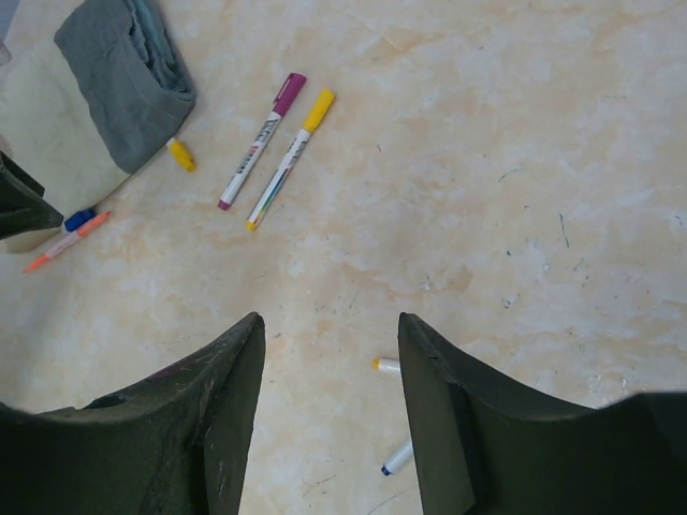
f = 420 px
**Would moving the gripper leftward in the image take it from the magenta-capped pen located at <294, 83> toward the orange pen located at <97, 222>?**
Yes

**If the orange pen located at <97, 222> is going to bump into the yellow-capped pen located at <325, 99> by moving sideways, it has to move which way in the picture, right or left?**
Right

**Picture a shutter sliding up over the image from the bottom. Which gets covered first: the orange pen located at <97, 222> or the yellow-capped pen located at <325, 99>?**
The orange pen

